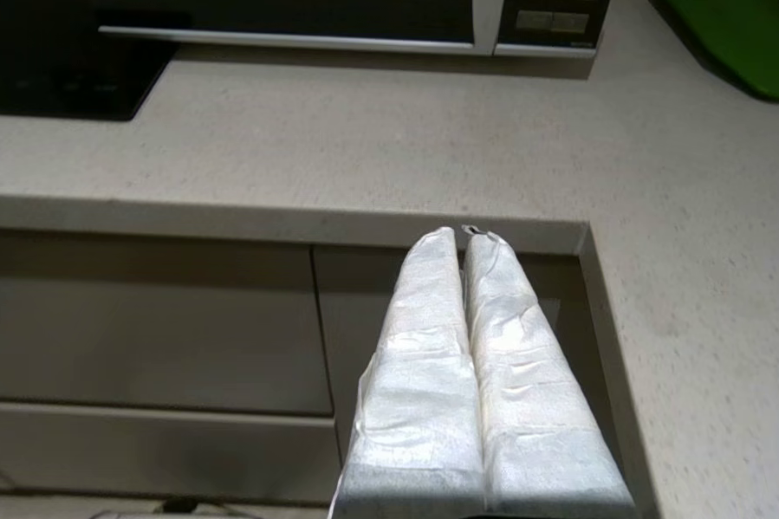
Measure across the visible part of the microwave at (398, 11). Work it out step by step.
Actual size ~ 47.5 cm
Endpoints: (95, 11), (605, 11)
Apparent size = 605 - 95 = 510 px
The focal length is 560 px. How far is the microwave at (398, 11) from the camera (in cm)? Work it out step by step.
Depth = focal length * actual size / apparent size = 560 * 47.5 / 510 = 52.2 cm
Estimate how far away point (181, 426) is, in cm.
74.5
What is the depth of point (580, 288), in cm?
44.3
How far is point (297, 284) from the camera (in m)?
0.511
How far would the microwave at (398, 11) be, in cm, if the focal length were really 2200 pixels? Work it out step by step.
Depth = focal length * actual size / apparent size = 2200 * 47.5 / 510 = 204.9 cm
